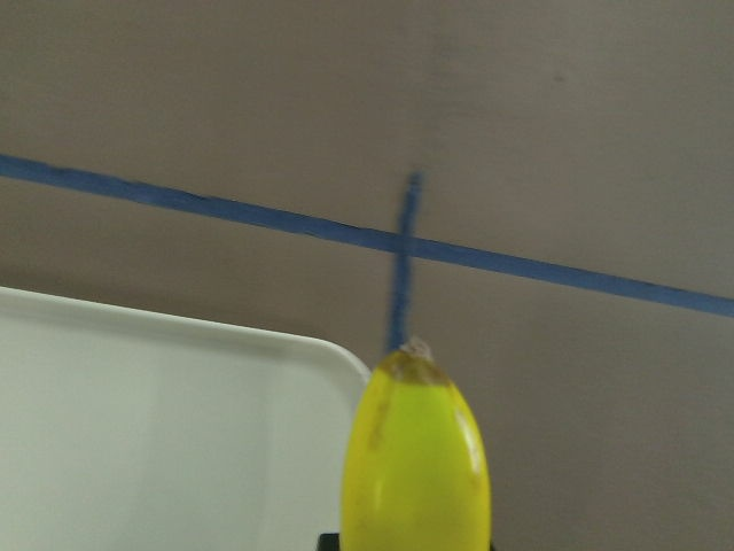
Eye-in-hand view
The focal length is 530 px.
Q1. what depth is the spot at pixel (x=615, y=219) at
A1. The distance from the camera to the spot at pixel (x=615, y=219) is 280mm.

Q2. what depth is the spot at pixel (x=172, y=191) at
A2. The distance from the camera to the spot at pixel (x=172, y=191) is 260mm.

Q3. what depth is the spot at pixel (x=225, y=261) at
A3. The distance from the camera to the spot at pixel (x=225, y=261) is 258mm.

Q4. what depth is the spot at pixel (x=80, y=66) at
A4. The distance from the camera to the spot at pixel (x=80, y=66) is 264mm.

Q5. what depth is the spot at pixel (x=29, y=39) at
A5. The distance from the camera to the spot at pixel (x=29, y=39) is 263mm.

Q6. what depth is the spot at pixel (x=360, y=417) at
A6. The distance from the camera to the spot at pixel (x=360, y=417) is 151mm.

